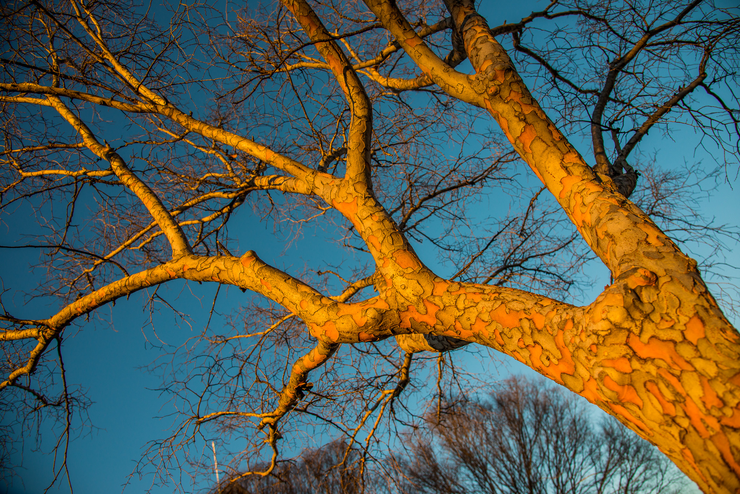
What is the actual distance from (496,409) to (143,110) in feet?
32.5

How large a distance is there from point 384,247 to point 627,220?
0.93m

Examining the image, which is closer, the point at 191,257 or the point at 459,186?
the point at 191,257

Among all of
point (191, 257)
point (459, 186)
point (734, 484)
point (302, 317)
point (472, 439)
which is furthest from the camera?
point (472, 439)

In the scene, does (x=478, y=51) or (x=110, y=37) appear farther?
(x=110, y=37)

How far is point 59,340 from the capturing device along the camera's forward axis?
241 cm

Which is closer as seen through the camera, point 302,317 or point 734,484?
point 734,484

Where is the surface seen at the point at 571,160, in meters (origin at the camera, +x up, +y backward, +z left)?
(0.35, -1.44, -0.83)

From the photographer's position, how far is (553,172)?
1.46m

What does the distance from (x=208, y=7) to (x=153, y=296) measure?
2.08 meters

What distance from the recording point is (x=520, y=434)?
28.7ft

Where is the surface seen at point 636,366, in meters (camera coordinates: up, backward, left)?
(-0.31, -0.90, -0.68)

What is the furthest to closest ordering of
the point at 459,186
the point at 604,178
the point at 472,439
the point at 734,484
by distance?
the point at 472,439 > the point at 459,186 > the point at 604,178 > the point at 734,484

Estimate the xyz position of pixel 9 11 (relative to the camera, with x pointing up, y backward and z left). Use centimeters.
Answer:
(146, -217, 223)

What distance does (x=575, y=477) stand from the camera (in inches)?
328

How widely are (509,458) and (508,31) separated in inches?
349

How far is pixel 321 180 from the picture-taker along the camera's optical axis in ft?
6.98

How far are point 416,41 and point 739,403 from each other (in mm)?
2102

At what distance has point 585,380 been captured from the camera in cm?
101

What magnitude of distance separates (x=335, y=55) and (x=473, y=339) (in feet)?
5.84

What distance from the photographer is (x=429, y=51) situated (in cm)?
207

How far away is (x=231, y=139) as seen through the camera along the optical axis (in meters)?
2.46

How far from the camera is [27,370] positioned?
258cm
